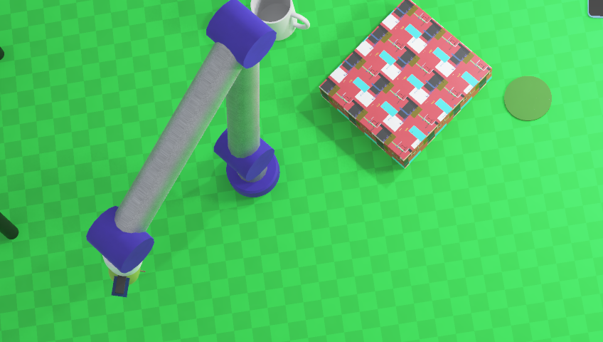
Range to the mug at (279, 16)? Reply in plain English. 3.21 metres from the camera.
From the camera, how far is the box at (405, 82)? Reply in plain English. Maybe 3.08 metres.
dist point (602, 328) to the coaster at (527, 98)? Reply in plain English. ~0.47 metres
